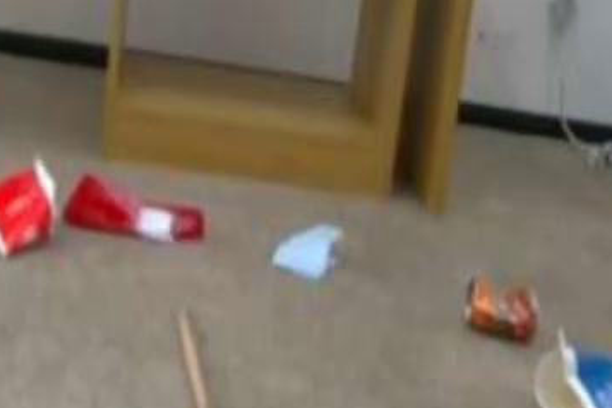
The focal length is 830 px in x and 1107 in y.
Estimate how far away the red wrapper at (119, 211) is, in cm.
127.9
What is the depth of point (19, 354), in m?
0.99
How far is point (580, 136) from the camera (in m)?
2.28
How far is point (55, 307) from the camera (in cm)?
108.6
